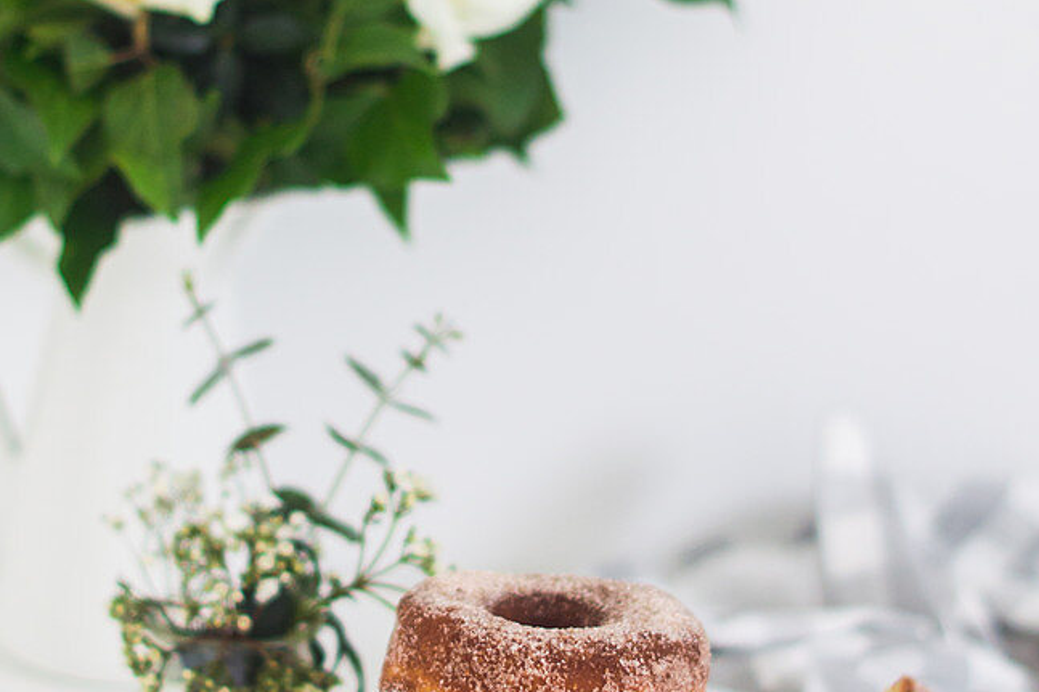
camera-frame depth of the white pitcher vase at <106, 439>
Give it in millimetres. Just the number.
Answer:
890
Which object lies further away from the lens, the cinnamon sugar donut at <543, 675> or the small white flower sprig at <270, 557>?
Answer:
small white flower sprig
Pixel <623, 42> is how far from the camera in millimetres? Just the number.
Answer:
1008
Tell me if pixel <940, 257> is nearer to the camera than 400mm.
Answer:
no
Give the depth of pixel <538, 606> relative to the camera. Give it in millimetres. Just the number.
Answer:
699
